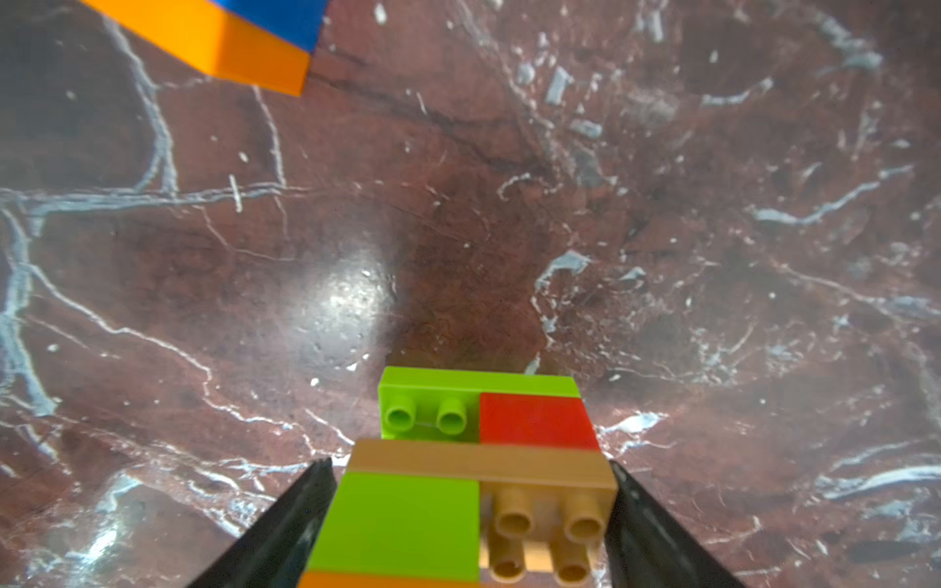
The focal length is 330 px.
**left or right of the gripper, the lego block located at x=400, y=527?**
Should be left.

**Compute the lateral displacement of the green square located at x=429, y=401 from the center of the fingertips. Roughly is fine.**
I'd say 1 cm left.

